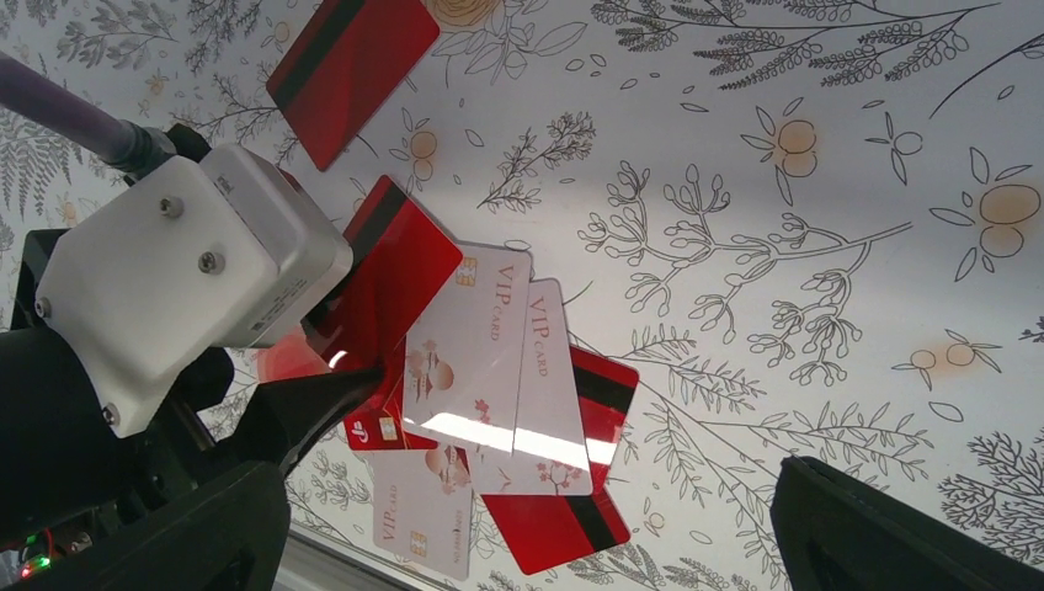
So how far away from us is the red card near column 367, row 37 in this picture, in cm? 22.1cm, roughly.
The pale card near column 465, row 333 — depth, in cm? That's 22.0cm.
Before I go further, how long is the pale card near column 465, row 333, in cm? 8.5cm.
